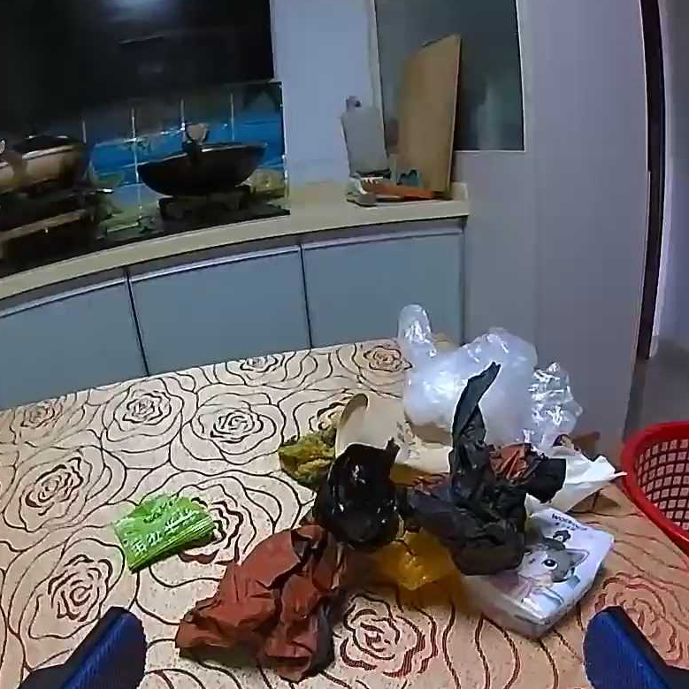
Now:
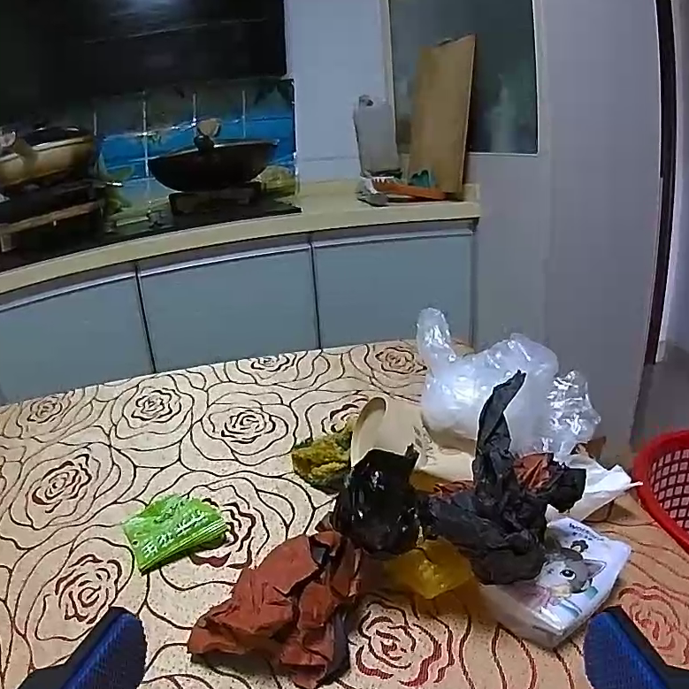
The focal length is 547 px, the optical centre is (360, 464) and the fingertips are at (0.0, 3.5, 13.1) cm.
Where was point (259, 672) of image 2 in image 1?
[245, 665]
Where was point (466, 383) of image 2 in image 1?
[447, 377]
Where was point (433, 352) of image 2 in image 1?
[415, 348]
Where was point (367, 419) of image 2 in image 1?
[351, 416]
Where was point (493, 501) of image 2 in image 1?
[470, 492]
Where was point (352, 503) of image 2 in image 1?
[332, 497]
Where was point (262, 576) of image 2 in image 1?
[245, 570]
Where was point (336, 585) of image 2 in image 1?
[318, 578]
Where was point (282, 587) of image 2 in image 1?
[265, 580]
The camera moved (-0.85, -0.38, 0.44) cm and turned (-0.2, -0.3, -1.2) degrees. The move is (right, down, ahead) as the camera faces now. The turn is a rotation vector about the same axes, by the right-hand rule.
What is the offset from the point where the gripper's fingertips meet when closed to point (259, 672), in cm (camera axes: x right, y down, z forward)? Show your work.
Same point in image 1: (245, 665)
Lens distortion: too large to triangulate
Depth by eye ≈ 25.3 cm
Right of the camera ≈ -5.0 cm
Down from the camera ≈ 10.3 cm
Offset = (right, down, depth) - fingertips = (-5.0, 10.3, 25.3) - (0.0, 3.5, 13.1) = (-5.0, 6.8, 12.2) cm
Is that point where the fingertips would close? no
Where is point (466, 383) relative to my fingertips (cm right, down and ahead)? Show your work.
Same point in image 1: (447, 377)
Lens distortion: too large to triangulate
Depth by eye ≈ 32.2 cm
Right of the camera ≈ 6.4 cm
Down from the camera ≈ -4.9 cm
Offset = (right, down, depth) - fingertips = (6.4, -4.9, 32.2) - (0.0, 3.5, 13.1) = (6.4, -8.4, 19.1) cm
Is that point where the fingertips would close? no
